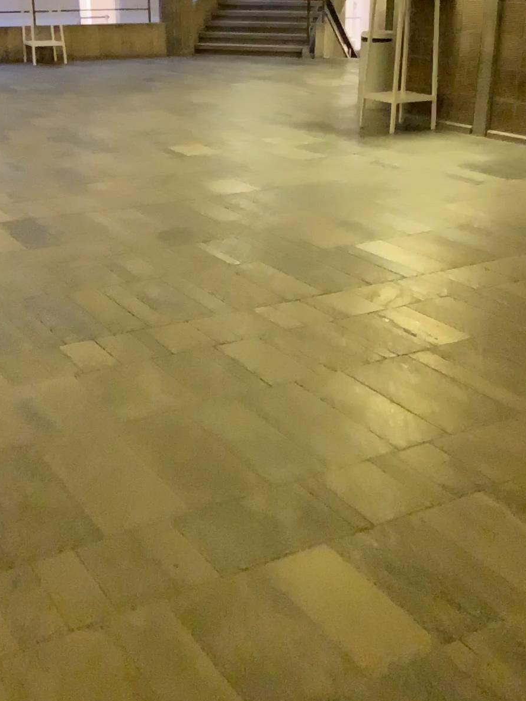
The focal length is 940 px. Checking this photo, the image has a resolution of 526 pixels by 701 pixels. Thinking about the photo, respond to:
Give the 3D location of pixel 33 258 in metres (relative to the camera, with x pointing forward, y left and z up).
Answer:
(4.68, 1.14, 0.45)

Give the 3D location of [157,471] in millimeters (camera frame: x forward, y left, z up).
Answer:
(2726, 306, -352)

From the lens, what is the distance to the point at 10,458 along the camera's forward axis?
9.15 feet

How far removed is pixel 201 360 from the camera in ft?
11.4

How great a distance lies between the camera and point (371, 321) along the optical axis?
3903mm

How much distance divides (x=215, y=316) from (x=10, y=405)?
108 cm

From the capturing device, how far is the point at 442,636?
6.75ft

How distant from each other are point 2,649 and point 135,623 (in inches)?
11.4

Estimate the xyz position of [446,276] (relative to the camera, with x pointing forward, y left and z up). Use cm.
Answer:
(448, -87, 35)

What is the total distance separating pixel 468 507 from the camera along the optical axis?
2.56 metres

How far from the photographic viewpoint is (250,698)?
1868 mm

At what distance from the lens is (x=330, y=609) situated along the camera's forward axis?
84.3 inches

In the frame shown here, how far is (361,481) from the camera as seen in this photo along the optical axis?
2686 millimetres

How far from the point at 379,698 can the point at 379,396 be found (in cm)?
145

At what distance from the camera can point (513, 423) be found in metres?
3.03
